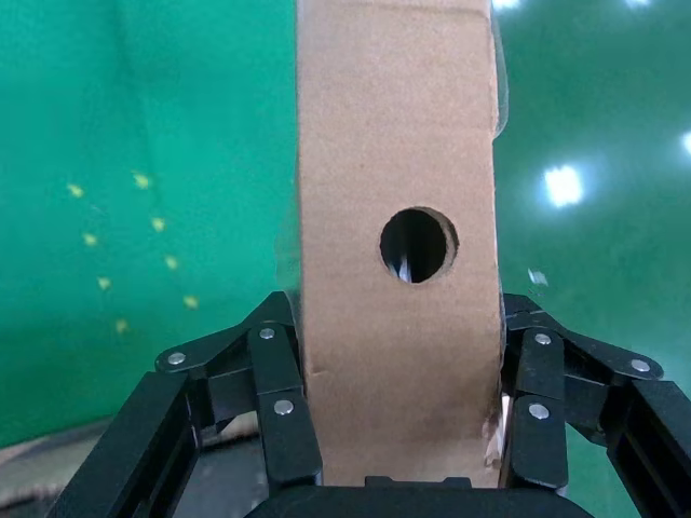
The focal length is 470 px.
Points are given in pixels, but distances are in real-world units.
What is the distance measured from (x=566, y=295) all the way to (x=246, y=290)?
1.470ft

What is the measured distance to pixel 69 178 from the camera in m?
0.557

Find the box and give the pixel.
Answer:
(397, 162)

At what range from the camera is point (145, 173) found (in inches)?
22.64

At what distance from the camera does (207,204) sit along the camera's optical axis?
584 millimetres

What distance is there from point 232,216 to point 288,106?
6.61 inches

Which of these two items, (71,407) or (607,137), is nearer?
(71,407)

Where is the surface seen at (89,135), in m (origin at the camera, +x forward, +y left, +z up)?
(0.571, 0.303, 0.147)

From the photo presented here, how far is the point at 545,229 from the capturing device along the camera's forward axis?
677 mm

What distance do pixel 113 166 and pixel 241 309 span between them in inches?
8.91

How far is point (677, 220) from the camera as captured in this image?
723 millimetres

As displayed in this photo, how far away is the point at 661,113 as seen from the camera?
2.468ft

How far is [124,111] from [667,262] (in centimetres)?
80.2

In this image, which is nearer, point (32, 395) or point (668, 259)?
point (32, 395)

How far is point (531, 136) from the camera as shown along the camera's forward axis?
700 millimetres

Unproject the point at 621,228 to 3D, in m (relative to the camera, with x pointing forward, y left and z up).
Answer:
(0.701, -0.424, 0.047)

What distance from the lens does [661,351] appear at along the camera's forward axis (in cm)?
68.1
